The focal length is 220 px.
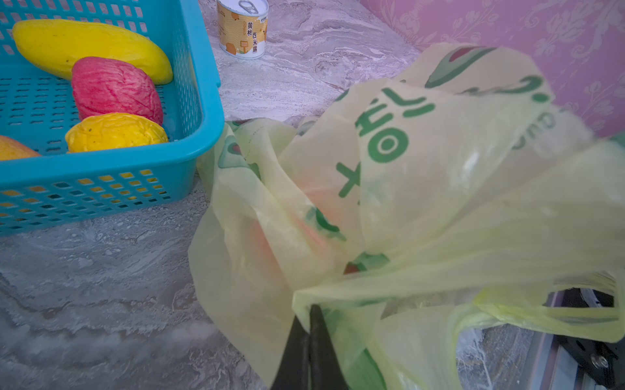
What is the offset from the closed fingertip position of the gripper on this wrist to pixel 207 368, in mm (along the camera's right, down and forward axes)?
(-76, 73, 70)

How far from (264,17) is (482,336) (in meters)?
0.47

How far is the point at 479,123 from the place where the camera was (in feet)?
0.23

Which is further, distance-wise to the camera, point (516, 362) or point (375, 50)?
point (375, 50)

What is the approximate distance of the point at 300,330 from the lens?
77mm

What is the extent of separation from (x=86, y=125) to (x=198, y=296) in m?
0.15

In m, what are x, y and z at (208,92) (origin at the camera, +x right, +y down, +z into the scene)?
(-0.075, -0.068, 0.162)

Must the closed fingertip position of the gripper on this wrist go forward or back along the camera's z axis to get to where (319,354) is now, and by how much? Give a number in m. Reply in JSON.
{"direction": "back", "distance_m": 0.027}

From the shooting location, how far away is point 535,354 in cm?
23.6

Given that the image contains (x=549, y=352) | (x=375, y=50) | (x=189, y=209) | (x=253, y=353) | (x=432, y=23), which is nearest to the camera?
(x=253, y=353)

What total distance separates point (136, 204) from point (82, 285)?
0.217ft

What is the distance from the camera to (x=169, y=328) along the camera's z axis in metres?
0.17

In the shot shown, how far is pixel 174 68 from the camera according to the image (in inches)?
10.73

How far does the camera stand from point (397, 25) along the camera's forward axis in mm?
622

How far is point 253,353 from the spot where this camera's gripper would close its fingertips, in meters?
0.11

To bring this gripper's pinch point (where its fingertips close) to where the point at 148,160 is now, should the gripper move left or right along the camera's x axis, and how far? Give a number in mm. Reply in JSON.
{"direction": "left", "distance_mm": 97}

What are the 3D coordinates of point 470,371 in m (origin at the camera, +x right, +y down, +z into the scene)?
(0.154, 0.162, 0.211)

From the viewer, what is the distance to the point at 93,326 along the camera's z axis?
0.16m

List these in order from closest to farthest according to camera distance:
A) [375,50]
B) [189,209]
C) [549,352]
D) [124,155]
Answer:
[124,155] < [189,209] < [549,352] < [375,50]

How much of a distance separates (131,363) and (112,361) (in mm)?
12

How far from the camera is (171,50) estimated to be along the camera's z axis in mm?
285

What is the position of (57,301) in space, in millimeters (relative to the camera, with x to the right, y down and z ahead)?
(-186, 76, 161)

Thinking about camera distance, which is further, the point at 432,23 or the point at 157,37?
the point at 432,23

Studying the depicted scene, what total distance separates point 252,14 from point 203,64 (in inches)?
7.80

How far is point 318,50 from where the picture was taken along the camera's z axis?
42.9 centimetres

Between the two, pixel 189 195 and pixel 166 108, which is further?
pixel 166 108

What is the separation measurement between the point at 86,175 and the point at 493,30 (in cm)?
71.6
